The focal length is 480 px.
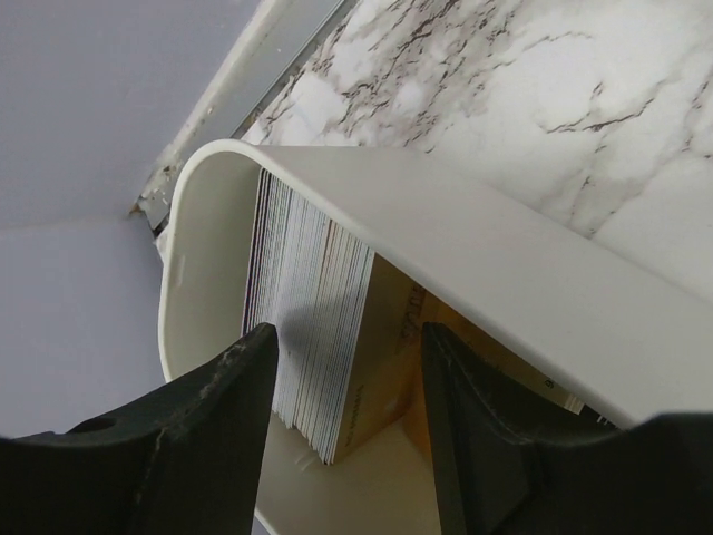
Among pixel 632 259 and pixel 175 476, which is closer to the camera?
pixel 175 476

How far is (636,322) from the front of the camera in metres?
0.099

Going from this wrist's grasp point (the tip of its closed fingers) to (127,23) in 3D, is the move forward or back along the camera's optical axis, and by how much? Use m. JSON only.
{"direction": "forward", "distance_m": 0.058}

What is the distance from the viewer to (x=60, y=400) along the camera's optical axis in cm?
30.1

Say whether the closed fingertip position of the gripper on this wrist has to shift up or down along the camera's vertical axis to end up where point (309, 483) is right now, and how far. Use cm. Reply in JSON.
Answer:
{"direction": "down", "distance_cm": 4.7}

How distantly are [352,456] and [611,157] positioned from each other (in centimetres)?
12.3

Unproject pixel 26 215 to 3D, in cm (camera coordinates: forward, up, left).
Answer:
(31.2, 3.3, 20.9)

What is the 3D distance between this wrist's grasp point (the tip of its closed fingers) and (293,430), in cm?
4.1

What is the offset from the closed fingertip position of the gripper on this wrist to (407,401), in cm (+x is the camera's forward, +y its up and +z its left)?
(2.7, -2.9, -2.0)

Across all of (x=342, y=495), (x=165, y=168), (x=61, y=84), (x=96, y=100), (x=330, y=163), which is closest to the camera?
(x=330, y=163)

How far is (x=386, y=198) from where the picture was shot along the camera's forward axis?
0.374 feet

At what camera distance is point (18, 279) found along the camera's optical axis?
0.312m

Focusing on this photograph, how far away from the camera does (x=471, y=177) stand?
163 mm

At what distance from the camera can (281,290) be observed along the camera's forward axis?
147 millimetres

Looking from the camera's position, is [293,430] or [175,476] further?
[293,430]

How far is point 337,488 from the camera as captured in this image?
0.152 metres

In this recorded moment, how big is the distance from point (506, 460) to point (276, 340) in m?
0.086

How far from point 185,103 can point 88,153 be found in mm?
63

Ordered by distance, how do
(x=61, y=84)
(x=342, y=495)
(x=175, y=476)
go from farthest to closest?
(x=61, y=84)
(x=342, y=495)
(x=175, y=476)

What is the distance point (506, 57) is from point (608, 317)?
9.1cm

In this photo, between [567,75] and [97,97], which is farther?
[97,97]

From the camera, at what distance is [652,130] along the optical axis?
12.6 cm

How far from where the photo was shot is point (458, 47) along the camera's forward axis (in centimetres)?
15.7

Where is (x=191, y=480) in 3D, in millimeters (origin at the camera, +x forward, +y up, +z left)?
(74, -33, 25)

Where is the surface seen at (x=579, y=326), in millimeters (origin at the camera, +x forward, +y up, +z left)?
(89, -11, -42)

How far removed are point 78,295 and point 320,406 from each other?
9.98 inches

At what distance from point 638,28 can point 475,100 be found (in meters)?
0.050
